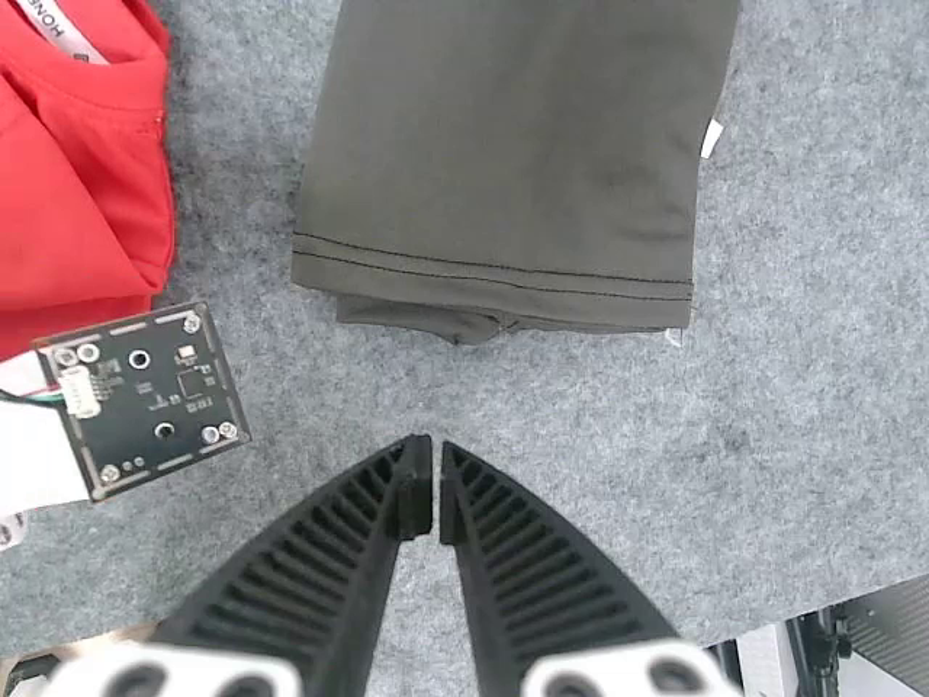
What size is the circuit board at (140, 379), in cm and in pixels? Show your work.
True size ≈ 3.7 cm
Opposite edges: (119, 322), (175, 471)
Apparent size = √((175 - 119)² + (471 - 322)²) = 159 px
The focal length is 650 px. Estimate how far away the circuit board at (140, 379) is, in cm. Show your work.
Depth = focal length · true size / apparent size = 650 · 3.7 / 159 = 15.1 cm
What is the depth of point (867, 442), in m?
0.333
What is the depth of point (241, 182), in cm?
25.4
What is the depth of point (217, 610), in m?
0.084
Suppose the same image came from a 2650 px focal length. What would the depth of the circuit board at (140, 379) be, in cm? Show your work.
Depth = focal length · true size / apparent size = 2650 · 3.7 / 159 = 61.7 cm
